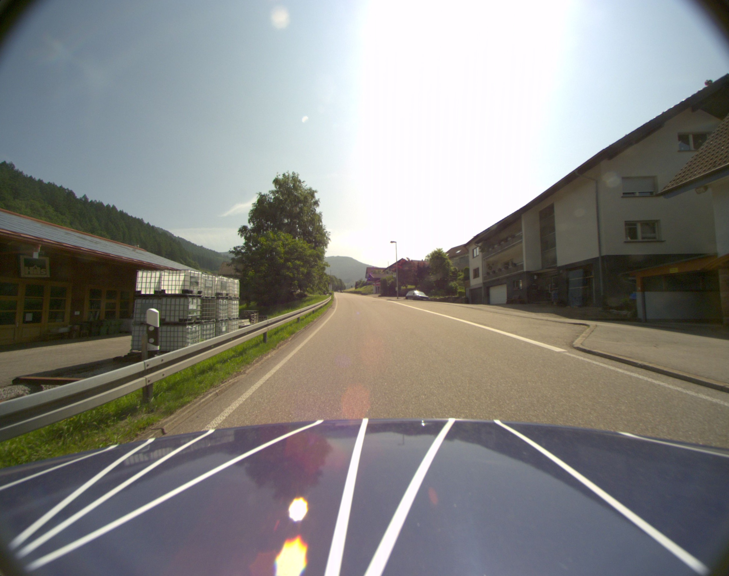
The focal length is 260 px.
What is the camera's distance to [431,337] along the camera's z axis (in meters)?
8.61

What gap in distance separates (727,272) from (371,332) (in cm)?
1264

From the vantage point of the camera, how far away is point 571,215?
59.3 feet

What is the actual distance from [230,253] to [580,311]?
102 ft

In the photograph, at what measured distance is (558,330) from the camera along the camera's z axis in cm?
960

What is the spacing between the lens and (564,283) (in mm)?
18779

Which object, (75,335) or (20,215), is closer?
(75,335)

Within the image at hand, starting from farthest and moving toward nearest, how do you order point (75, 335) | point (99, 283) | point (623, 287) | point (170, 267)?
point (170, 267), point (99, 283), point (75, 335), point (623, 287)

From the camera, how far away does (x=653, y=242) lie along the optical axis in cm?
1533

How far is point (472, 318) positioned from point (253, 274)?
19.9 meters

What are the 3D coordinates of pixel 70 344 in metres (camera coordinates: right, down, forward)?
(-16.86, 3.08, 14.61)

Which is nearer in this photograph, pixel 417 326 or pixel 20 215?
pixel 417 326

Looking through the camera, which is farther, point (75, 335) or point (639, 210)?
point (75, 335)

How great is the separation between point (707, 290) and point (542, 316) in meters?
9.71

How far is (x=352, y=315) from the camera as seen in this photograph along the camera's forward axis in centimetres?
1620

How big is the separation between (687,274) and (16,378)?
80.6 ft

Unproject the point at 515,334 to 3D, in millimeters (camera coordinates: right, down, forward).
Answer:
(5149, 1489, 8825)

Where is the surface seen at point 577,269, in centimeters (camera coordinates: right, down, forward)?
(1477, -147, 1790)

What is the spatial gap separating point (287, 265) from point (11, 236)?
688 inches

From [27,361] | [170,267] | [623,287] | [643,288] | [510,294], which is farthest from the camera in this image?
[510,294]

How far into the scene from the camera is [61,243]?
13.6m

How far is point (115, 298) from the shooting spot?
74.8 ft

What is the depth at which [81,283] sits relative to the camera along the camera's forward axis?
685 inches
